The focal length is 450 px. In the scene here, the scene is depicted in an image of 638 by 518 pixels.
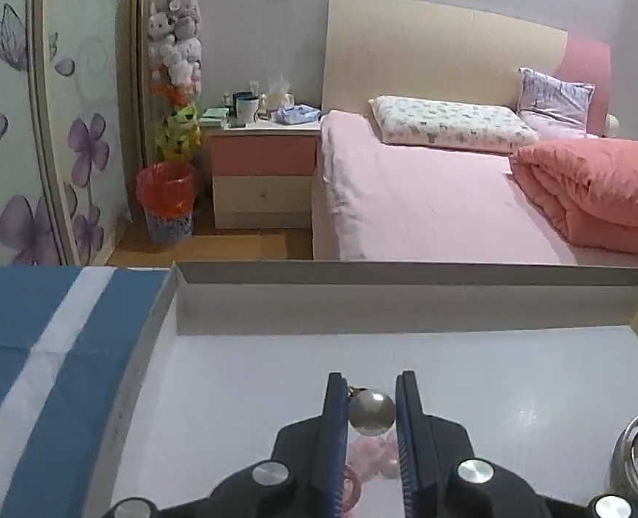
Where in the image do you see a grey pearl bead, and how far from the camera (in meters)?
(372, 412), 0.111 meters

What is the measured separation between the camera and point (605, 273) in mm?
265

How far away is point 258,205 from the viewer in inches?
74.00

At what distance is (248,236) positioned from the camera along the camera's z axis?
6.216ft

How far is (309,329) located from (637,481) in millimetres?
191

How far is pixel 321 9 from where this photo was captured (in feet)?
5.89

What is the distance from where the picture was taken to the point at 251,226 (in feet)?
6.32

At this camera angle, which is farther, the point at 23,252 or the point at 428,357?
the point at 23,252

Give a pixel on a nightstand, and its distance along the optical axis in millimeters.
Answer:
[264, 166], 1796 millimeters

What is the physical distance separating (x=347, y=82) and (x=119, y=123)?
3.340ft

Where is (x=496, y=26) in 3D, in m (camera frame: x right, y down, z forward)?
(0.789, -1.092, 1.773)

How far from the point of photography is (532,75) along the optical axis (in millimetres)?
1808

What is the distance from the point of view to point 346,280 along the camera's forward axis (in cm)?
25.6

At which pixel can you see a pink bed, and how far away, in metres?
[484, 195], 1.255 metres

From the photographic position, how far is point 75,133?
1.38 meters

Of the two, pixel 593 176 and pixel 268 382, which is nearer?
pixel 268 382

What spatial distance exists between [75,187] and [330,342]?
4.913ft

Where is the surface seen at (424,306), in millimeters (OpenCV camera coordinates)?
(62, 28, 259)

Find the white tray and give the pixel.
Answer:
(411, 305)

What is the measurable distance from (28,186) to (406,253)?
1104mm

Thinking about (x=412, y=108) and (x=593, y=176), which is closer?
(x=593, y=176)
